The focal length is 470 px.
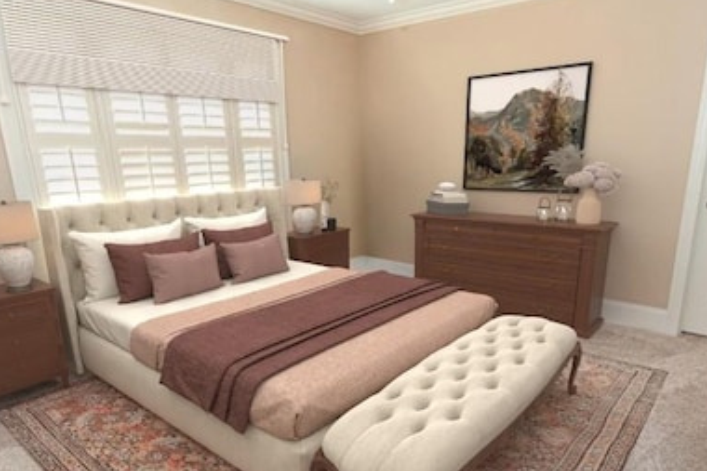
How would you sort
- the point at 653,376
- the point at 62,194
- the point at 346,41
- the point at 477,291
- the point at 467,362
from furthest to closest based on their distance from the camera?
1. the point at 346,41
2. the point at 477,291
3. the point at 62,194
4. the point at 653,376
5. the point at 467,362

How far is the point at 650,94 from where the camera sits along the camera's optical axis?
3.30 metres

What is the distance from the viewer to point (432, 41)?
4484 mm

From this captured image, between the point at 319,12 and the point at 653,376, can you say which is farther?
the point at 319,12

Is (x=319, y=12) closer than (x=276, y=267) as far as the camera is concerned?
No

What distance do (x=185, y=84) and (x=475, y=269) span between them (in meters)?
2.69

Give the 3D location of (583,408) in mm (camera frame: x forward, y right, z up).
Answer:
(2445, 1297, -975)

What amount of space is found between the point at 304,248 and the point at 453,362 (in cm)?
239

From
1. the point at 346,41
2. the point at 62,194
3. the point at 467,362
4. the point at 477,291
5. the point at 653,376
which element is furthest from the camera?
the point at 346,41

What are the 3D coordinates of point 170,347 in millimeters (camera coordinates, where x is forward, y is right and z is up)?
(2306, -865, -545)

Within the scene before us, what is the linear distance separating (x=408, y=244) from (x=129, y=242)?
2.76 meters

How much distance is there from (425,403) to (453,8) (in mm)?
3663

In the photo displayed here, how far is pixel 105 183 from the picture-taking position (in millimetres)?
3432

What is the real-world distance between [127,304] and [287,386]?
1.58m

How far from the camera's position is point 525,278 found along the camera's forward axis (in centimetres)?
360

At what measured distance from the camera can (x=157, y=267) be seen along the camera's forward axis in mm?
2977

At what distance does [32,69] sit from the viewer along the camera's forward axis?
3087 mm

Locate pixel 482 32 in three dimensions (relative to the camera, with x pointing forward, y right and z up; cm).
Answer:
(412, 114, 174)

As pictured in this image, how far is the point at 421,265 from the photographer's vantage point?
425 centimetres

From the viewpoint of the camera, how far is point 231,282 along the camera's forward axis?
3361 millimetres

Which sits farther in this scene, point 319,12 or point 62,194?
point 319,12

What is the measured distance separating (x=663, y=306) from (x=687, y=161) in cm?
110

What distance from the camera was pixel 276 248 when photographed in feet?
11.6
